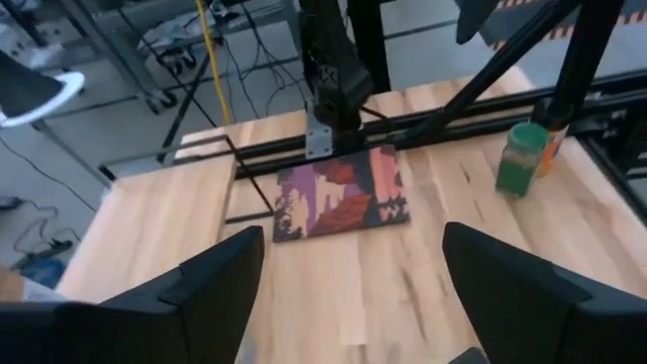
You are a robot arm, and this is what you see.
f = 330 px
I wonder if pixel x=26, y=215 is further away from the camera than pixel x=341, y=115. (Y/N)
Y.

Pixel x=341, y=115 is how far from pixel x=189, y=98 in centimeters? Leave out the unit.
231

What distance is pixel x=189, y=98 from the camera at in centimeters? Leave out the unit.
250

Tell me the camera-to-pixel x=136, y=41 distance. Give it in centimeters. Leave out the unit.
225

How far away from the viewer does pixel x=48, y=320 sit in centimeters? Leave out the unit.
4

